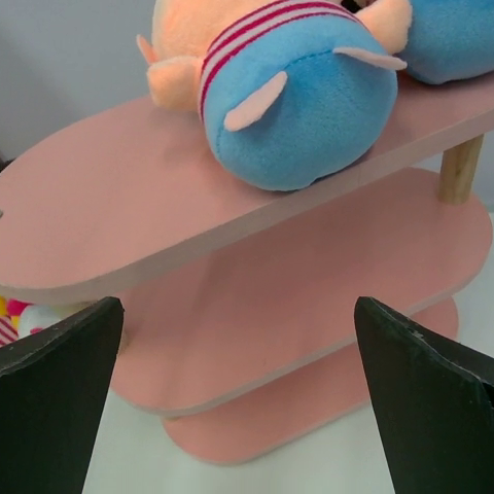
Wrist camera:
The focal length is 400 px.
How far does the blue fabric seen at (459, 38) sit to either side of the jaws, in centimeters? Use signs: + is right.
11.4
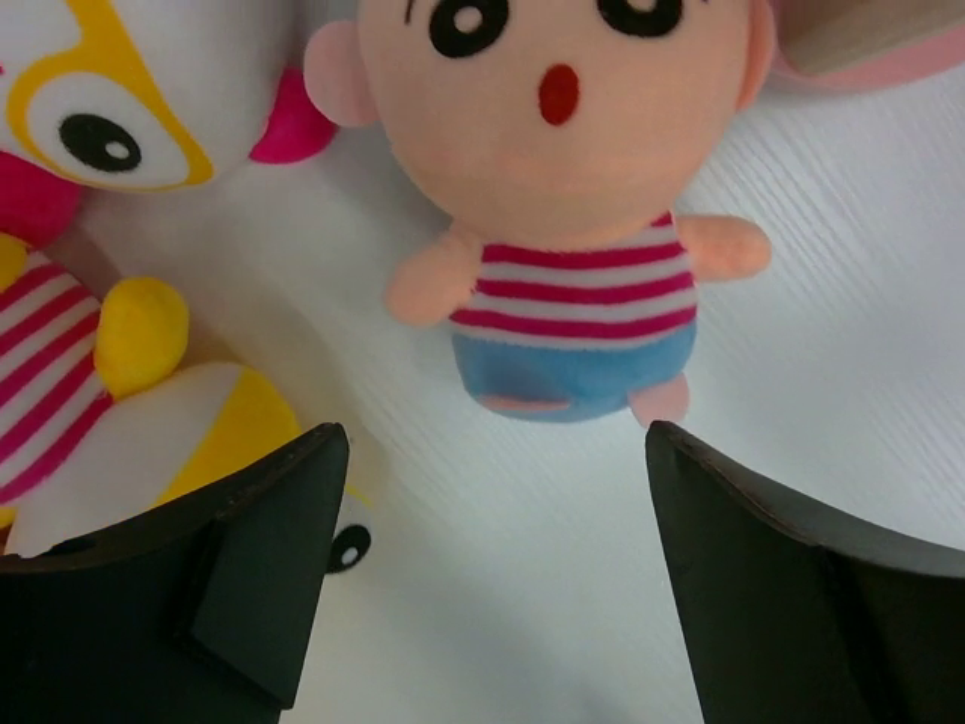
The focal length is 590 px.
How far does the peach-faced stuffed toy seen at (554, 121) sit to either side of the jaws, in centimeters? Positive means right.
1.5
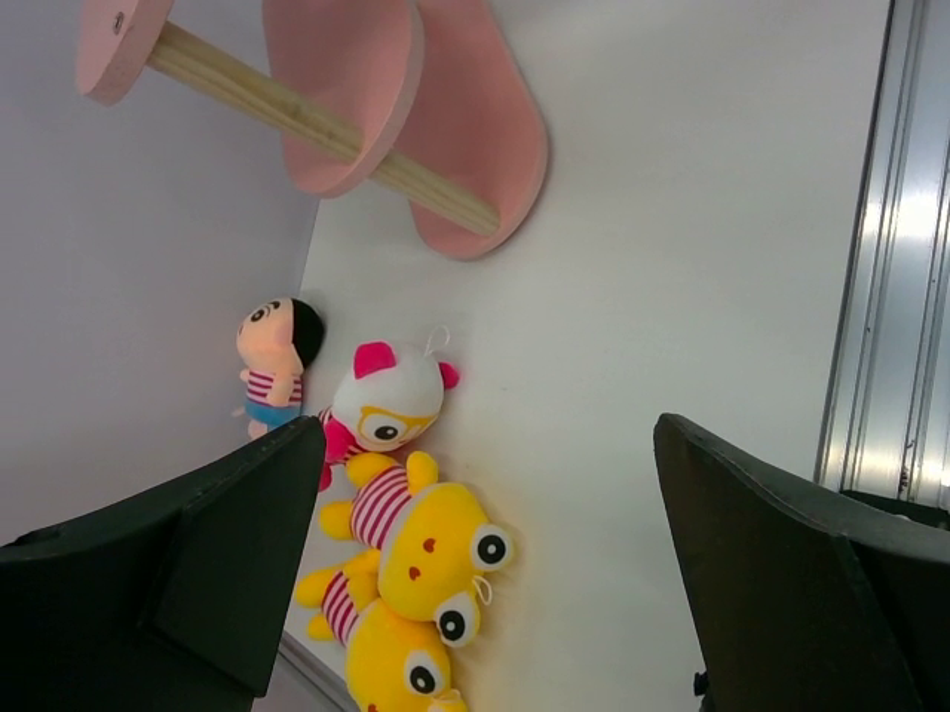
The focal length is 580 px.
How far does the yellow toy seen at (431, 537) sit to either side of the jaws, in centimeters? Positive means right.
-4.5
